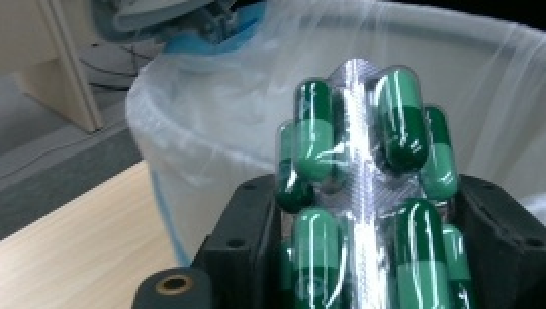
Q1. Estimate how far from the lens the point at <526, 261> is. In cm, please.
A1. 6.6

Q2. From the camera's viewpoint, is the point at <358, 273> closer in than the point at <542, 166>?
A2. Yes.

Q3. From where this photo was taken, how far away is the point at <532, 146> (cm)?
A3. 23.5

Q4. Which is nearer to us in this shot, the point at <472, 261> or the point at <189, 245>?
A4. point at <472, 261>

